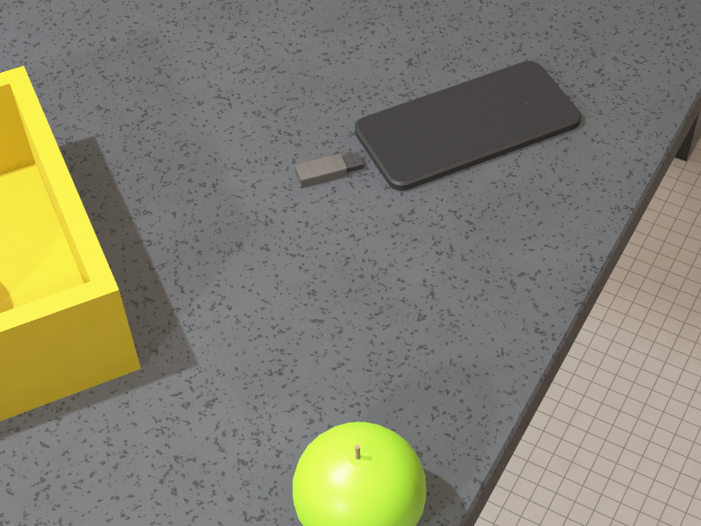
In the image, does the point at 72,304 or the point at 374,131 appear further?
the point at 374,131

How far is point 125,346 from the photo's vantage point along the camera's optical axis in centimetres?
71.0

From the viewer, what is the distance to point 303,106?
86.8 cm

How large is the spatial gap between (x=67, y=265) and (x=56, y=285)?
17 millimetres

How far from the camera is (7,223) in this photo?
2.632 ft

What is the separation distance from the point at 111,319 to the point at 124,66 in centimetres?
27.5

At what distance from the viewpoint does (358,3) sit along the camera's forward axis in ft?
3.08

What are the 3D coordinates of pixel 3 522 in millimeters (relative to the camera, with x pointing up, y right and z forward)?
(-140, -187, 669)

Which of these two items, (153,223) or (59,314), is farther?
(153,223)

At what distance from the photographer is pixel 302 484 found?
2.042ft

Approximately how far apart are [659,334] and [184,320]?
47.15 inches

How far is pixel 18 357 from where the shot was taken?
67.7 centimetres

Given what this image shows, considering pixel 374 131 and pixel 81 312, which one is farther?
pixel 374 131

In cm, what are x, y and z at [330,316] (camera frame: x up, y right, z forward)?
(-3.2, -1.2, 75.1)

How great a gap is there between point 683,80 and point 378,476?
414 millimetres

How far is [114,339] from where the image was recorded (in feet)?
2.30

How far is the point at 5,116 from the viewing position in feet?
2.61

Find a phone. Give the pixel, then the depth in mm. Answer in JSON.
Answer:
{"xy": [466, 124], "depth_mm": 840}
